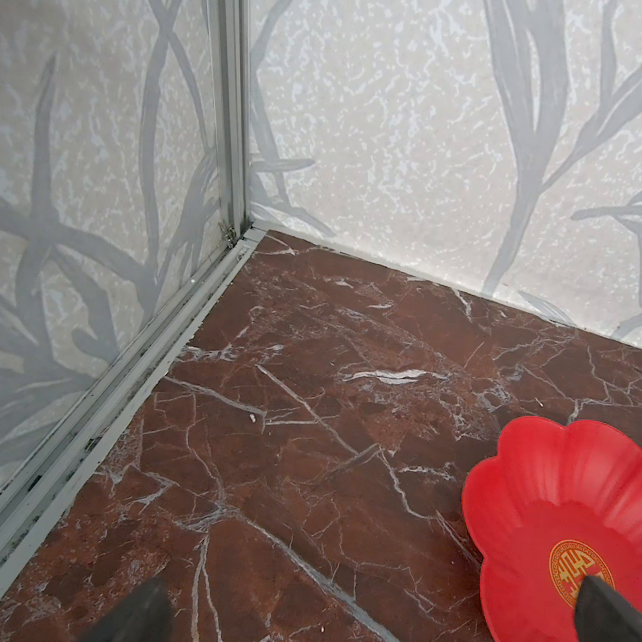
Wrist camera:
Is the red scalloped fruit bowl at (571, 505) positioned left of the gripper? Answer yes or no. no
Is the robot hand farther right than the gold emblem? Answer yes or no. no
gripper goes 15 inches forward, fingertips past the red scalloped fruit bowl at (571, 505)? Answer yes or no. yes
